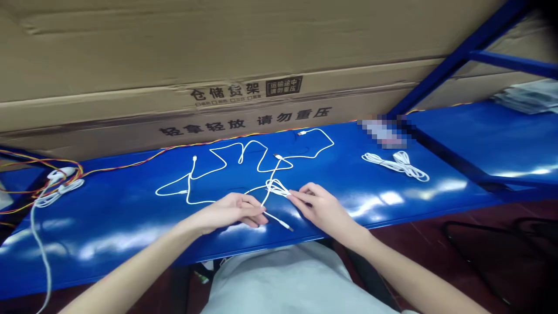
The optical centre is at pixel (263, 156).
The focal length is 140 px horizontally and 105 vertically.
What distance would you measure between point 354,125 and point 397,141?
0.139 m

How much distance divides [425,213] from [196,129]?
61.9 cm

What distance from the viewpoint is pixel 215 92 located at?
0.938 feet

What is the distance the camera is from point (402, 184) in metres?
0.350

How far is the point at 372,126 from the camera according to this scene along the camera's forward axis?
46.0 cm

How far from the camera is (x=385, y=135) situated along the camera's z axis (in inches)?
17.15

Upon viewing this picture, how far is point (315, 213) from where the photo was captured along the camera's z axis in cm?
26.4

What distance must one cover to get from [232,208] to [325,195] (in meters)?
0.182

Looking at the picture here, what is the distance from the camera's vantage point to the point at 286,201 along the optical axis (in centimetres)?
32.6

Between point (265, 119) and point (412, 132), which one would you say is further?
point (412, 132)

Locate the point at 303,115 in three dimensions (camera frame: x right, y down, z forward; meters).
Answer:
(0.124, -0.167, 0.427)

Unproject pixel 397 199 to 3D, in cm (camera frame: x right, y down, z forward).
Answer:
(31.6, 13.3, 32.5)

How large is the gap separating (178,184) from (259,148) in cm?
26.1

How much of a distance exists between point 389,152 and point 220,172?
498mm

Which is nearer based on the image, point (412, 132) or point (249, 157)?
point (249, 157)

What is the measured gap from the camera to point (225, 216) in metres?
0.233

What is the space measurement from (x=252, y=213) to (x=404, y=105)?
59.9cm

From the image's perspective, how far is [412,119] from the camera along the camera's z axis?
0.488 m

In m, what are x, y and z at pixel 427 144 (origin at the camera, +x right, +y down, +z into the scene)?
(0.542, -0.055, 0.455)

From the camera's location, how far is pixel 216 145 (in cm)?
45.0
